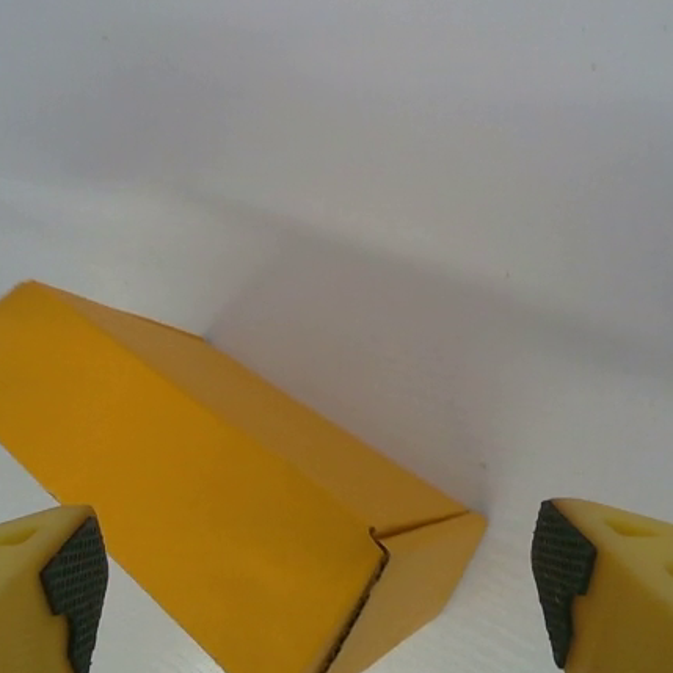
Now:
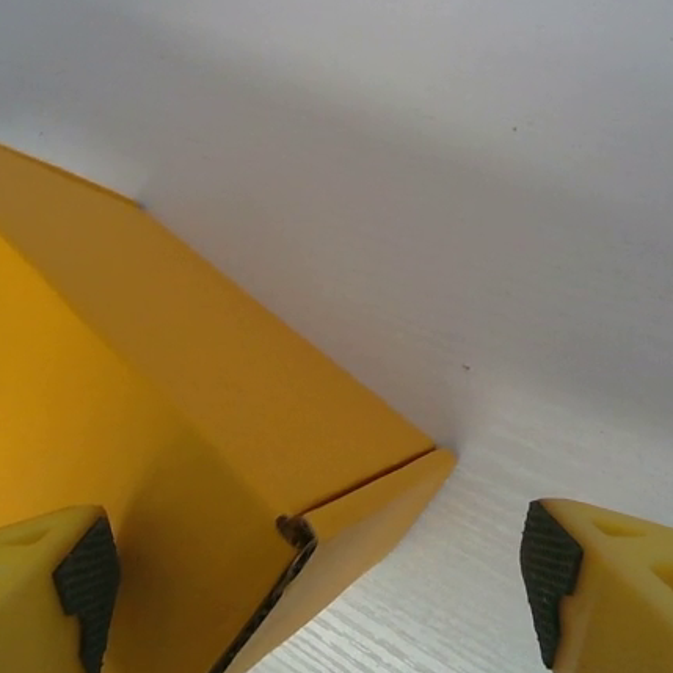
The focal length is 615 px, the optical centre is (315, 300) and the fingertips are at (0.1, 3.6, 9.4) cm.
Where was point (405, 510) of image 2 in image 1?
[450, 566]
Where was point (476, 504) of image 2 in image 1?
[500, 581]
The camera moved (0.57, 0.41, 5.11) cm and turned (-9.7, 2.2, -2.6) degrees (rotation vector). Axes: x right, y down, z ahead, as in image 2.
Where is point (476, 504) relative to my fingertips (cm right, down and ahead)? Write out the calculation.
In image 1: (500, 581)
Lens distortion: small
With the camera's turn undone = (500, 581) rotated by (9.7, -2.2, 2.6) degrees = (455, 468)
Shift in y = 468 − 504 = -36 px
Pixels from centre = 468 − 300 = 168 px
Depth = (focal length × move down − pixels from centre × move ahead) ÷ shift = (615 × 0.41 − 168 × 5.11) ÷ (-36) = (252.15 − 858.48) ÷ (-36) = -606.33 ÷ (-36) = 16.8 cm
Right of the camera = (x − centre x) × depth ÷ focal length = (476 − 315) × 16.8 ÷ 615 = 4.4 cm
Down from the camera = (y − centre y) × depth ÷ focal length = (504 − 300) × 16.8 ÷ 615 = 5.6 cm
Offset = (right, down, depth) − fingertips = (4.4, 5.6, 16.8) − (0.1, 3.6, 9.4) = (4.3, 2.0, 7.4) cm
Would the fingertips close on that exact spot? no
